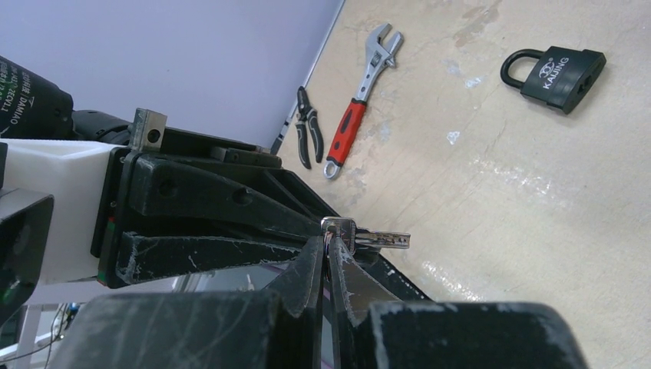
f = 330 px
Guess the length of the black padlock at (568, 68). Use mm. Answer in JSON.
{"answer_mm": 85}
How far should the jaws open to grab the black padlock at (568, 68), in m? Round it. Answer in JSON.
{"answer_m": 0.05}
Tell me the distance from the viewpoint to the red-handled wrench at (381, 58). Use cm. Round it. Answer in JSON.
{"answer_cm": 50}
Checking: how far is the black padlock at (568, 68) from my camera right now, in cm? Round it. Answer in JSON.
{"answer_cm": 31}
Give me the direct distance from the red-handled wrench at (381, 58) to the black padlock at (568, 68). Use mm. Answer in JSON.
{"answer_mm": 257}
